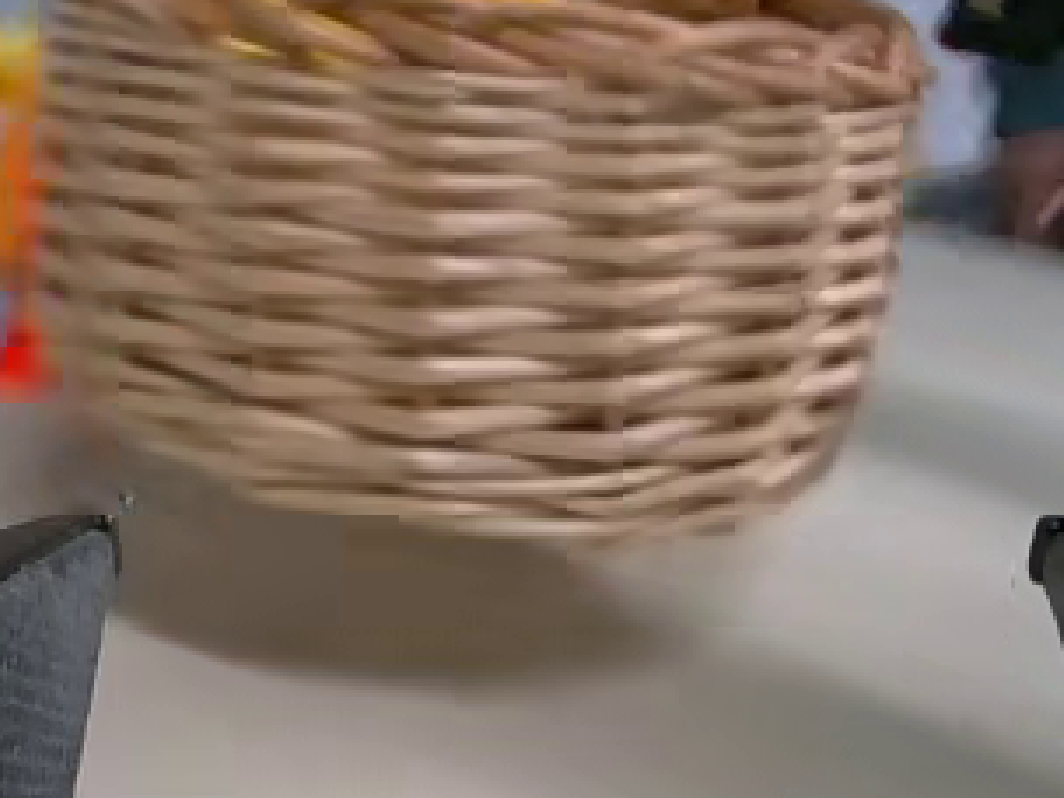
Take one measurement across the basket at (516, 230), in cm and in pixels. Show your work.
Real size ≈ 17.8 cm
Endpoints: (43, 94), (877, 334)
Size in the image = √((877 − 43)² + (334 − 94)²) = 868 px
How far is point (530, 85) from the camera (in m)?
0.234
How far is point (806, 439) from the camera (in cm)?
28.8
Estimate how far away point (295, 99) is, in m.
0.239
